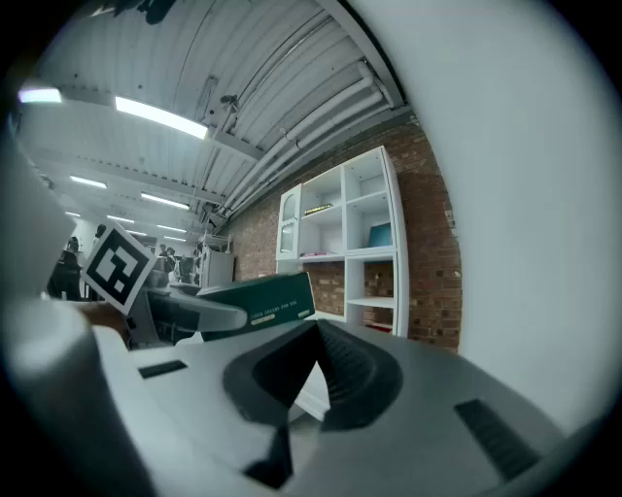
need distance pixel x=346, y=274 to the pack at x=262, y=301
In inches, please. Pixel x=346, y=274 and the pack at x=262, y=301 are 26.4 in apart.
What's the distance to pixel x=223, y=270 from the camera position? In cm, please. In this image, the depth of pixel x=223, y=270 is roughly 276.5 cm.
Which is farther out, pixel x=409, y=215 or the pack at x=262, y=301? Of pixel x=409, y=215 and the pack at x=262, y=301, the one sitting further away is pixel x=409, y=215.
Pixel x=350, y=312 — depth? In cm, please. In this image, the depth of pixel x=350, y=312 is roughly 76.9 cm.
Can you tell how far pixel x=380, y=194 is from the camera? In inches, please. The camera sees pixel x=380, y=194 at a depth of 28.8 in.
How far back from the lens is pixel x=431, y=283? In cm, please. From the viewpoint of this photo, pixel x=431, y=283 is 72.6 cm away.
